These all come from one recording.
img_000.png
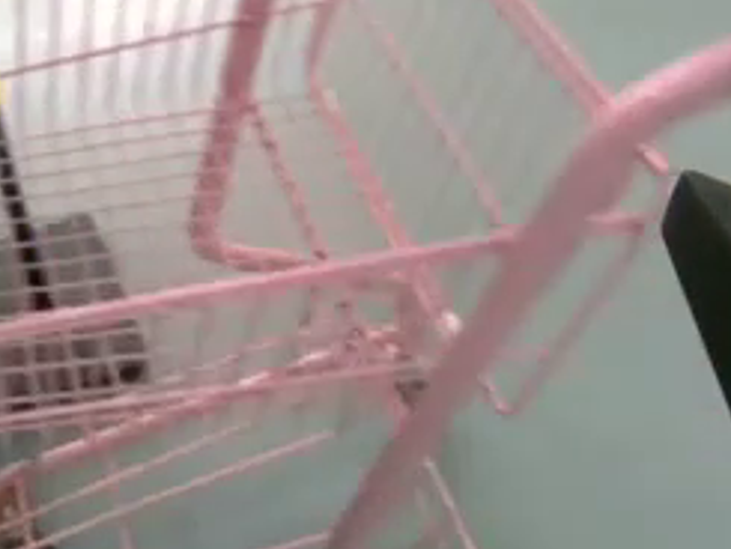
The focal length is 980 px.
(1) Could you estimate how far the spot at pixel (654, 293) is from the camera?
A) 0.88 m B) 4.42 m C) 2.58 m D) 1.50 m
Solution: D
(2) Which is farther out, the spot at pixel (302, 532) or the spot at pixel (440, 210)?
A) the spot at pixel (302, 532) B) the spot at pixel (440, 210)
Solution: B
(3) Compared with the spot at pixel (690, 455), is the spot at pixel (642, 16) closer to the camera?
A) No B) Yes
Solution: A
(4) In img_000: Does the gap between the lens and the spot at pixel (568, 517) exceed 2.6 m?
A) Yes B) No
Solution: B
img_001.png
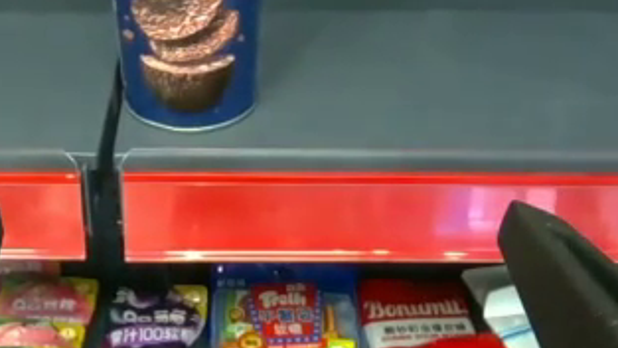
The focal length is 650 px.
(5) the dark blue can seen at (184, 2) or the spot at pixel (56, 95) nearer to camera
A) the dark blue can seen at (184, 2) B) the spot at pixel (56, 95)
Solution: A
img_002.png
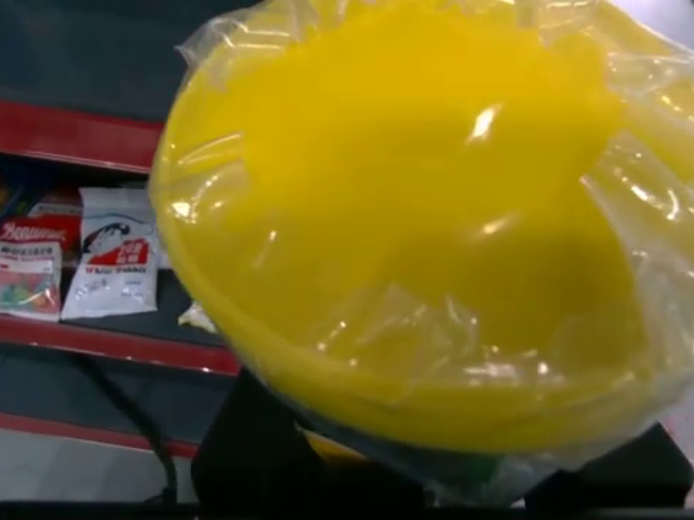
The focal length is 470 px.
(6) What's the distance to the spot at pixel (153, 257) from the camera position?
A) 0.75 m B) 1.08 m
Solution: A
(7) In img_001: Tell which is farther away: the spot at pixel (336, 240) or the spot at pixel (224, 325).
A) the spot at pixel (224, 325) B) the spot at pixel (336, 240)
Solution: A
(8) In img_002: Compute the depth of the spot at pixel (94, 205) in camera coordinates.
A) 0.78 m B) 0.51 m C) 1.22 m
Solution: A
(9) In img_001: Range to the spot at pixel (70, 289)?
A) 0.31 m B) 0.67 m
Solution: B
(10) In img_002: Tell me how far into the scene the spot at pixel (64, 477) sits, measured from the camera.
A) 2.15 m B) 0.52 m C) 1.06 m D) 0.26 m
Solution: C
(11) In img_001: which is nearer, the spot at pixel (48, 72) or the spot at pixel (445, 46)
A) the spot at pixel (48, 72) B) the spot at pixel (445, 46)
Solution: A
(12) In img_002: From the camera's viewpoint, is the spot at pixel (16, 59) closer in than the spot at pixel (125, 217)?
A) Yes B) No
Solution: A
